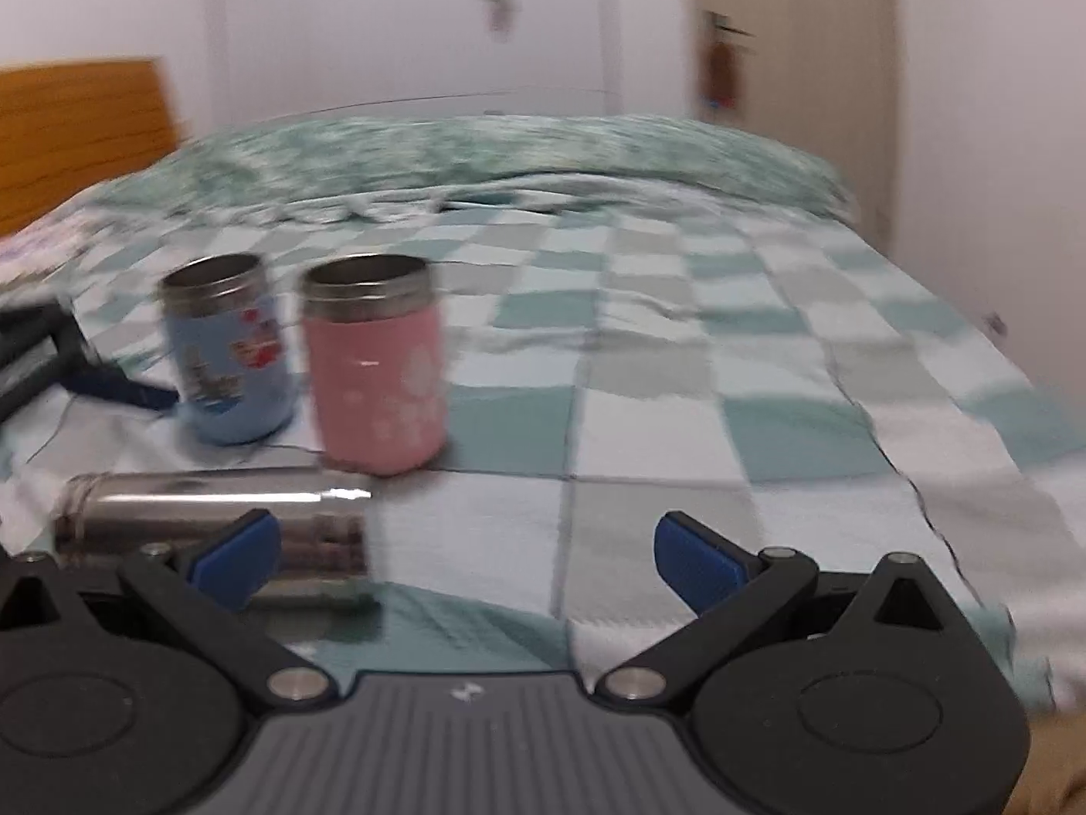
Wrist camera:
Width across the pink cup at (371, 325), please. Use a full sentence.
From the image, the width of the pink cup at (371, 325) is estimated at 7.4 cm.
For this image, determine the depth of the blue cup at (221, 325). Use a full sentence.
The camera depth at the blue cup at (221, 325) is 32.9 cm.
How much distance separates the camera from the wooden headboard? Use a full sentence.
The depth of the wooden headboard is 153.4 cm.
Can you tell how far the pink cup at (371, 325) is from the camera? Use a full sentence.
The estimated depth of the pink cup at (371, 325) from the camera is 28.6 cm.
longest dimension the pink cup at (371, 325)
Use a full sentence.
The real-world length of the pink cup at (371, 325) comes to approximately 13.4 cm.
